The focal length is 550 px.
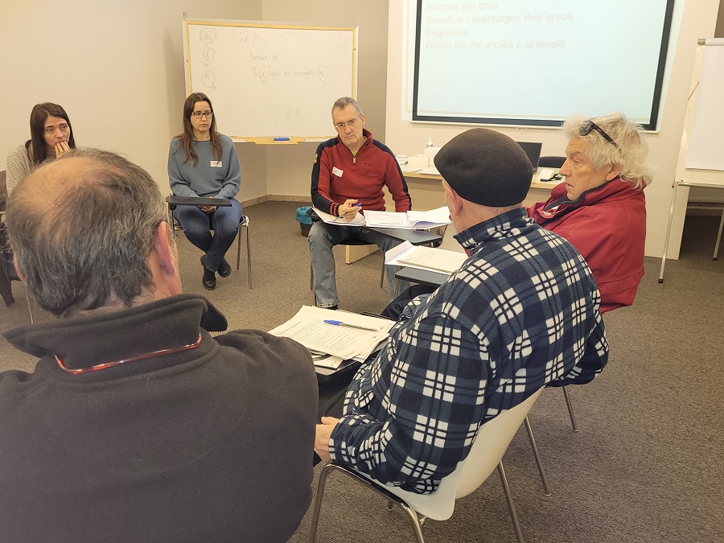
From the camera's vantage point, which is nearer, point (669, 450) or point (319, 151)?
point (669, 450)

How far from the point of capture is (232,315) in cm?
325

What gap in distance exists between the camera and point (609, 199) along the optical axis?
196 centimetres

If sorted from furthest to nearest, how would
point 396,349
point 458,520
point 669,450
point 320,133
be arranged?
1. point 320,133
2. point 669,450
3. point 458,520
4. point 396,349

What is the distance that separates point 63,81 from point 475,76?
10.9 ft

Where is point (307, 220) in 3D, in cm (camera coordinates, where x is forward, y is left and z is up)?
(489, 48, 46)

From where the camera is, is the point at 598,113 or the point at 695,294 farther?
the point at 598,113

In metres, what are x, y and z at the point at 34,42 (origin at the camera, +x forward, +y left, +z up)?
(3.87, 2.31, 1.62)

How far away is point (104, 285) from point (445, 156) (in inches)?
28.7

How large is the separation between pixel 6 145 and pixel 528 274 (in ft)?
13.0

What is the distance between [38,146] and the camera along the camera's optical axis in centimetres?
313

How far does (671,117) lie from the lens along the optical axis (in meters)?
4.22

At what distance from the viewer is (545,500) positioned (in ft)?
6.12

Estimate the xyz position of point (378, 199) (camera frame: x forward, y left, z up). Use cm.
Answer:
(339, -10, 44)

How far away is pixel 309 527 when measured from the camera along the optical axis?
1736 mm

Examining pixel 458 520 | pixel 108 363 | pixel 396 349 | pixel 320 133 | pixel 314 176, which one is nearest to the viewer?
pixel 108 363

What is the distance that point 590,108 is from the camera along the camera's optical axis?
4.51m

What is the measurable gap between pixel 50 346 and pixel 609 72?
185 inches

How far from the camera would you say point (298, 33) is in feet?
16.7

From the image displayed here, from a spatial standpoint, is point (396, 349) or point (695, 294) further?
point (695, 294)

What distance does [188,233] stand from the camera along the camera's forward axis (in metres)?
3.60

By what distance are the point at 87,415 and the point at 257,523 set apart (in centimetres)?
27

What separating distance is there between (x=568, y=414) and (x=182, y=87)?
454 cm
